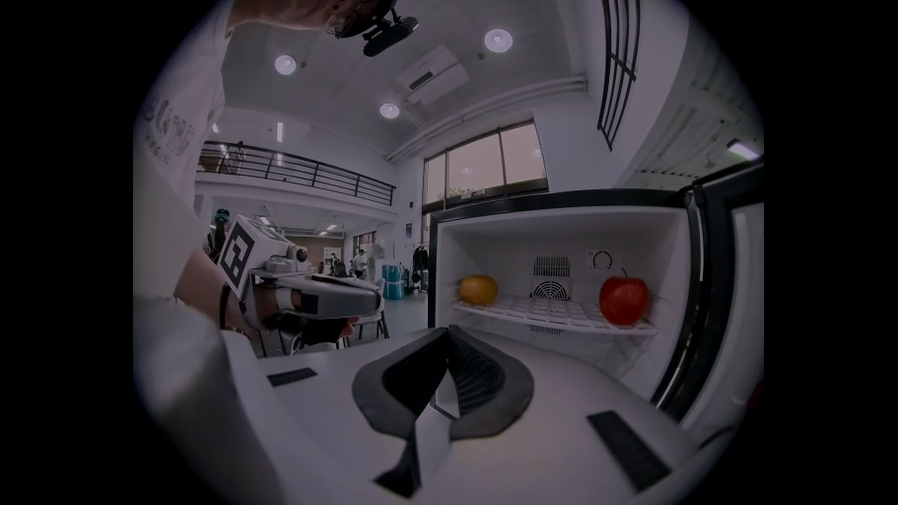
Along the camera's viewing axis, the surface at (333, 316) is 11 cm out.
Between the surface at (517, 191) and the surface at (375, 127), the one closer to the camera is the surface at (517, 191).
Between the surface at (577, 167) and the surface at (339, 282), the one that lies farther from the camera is the surface at (577, 167).
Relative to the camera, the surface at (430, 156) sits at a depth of 426 cm.
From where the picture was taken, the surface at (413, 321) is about 238 cm away.
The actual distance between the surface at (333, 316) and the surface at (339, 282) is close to 4 cm.
